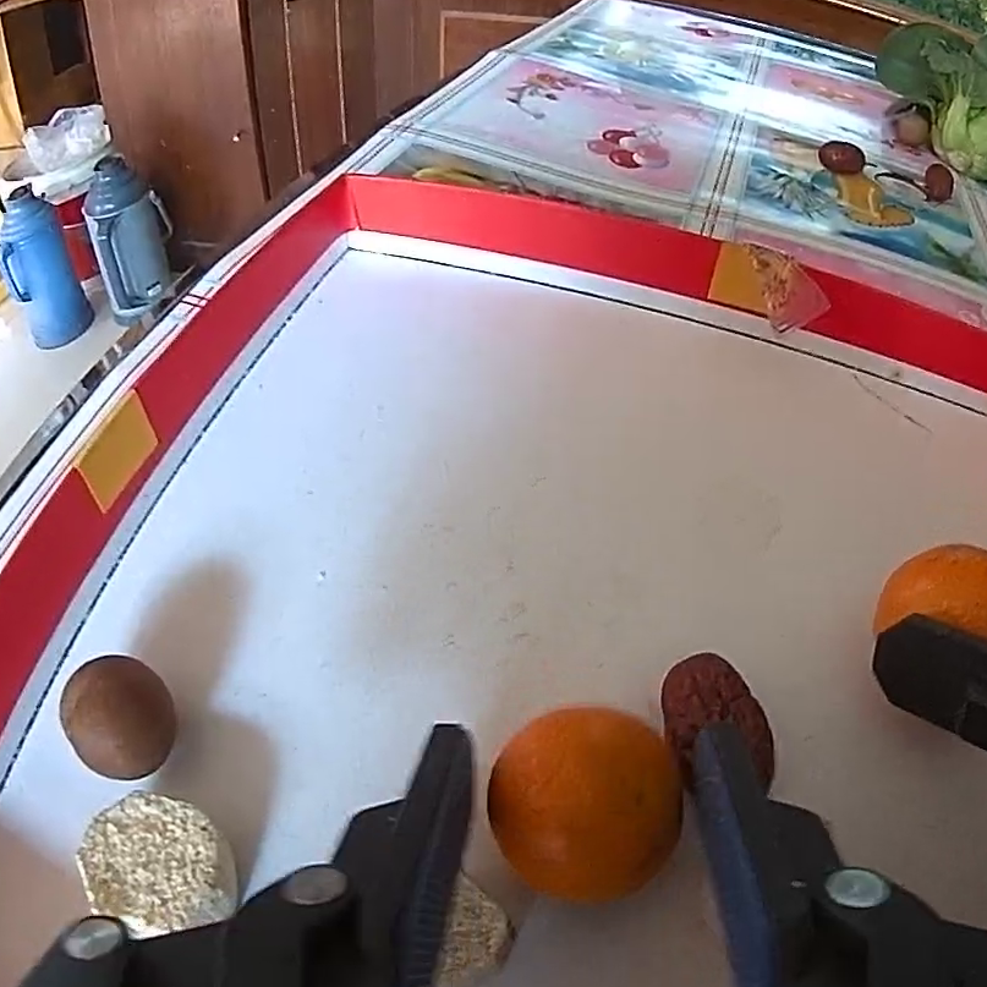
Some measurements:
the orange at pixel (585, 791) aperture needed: 28 mm
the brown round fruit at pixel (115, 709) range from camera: 113 mm
